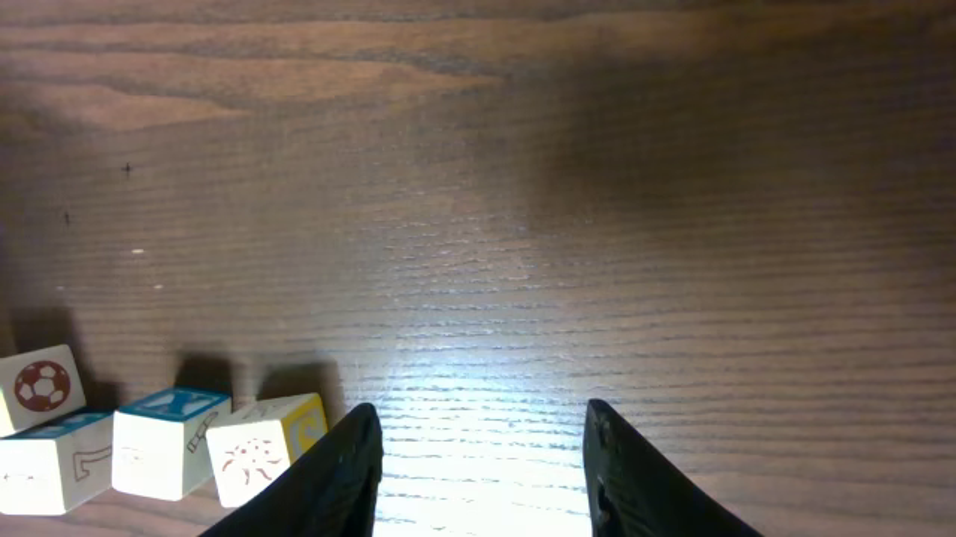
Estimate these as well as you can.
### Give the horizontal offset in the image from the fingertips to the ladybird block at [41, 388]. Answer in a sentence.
The arm's lateral step to align the jaws with the ladybird block at [41, 388] is 181 mm to the left.

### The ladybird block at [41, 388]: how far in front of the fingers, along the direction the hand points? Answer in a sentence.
The approach-axis offset between the TCP and the ladybird block at [41, 388] is 88 mm.

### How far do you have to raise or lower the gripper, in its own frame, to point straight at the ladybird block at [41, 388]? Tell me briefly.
Go 59 mm down.

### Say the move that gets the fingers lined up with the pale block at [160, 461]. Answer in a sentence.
Getting the TCP in line with the pale block at [160, 461] takes 116 mm to the left and 68 mm down.

